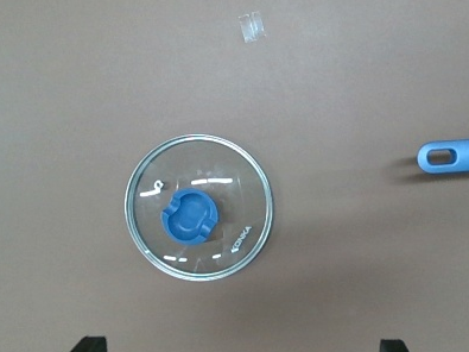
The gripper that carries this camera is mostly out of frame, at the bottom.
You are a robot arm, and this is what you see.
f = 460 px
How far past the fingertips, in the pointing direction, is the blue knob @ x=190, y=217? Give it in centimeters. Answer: 33
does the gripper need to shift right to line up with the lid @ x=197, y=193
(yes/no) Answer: No.
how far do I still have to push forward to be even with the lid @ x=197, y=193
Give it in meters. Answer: 0.33
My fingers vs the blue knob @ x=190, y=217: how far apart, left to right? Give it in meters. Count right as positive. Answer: -0.08
